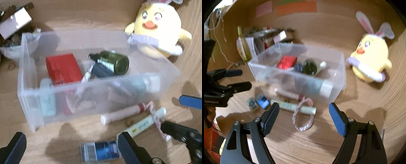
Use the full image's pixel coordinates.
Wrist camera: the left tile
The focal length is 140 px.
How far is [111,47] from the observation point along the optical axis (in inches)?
12.63

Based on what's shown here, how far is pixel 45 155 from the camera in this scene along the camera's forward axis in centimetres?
13.8

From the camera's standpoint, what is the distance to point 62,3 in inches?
12.00

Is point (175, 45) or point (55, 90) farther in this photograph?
point (175, 45)

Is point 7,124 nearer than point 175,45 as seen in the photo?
Yes

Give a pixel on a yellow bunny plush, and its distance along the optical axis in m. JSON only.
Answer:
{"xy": [156, 28], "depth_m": 0.327}

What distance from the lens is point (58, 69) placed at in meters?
0.230

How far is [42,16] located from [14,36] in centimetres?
11.0

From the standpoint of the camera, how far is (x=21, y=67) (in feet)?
0.453

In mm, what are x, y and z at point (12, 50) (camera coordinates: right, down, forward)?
(-171, -69, 223)

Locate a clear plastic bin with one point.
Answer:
[33,78]

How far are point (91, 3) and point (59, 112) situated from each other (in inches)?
12.54

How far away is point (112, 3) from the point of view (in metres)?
0.361

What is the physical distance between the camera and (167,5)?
0.317 metres

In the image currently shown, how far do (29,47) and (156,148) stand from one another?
0.939 ft

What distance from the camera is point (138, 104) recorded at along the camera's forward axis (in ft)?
0.735

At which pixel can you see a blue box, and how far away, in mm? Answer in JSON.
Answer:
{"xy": [99, 150], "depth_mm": 155}

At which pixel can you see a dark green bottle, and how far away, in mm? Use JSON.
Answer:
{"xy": [113, 61], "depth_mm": 237}

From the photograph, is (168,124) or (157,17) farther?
(157,17)

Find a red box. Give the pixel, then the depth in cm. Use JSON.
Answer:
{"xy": [63, 67], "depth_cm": 23.7}

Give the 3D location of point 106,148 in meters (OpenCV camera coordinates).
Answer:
(0.010, 0.085, 0.158)

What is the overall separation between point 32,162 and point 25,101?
0.080m
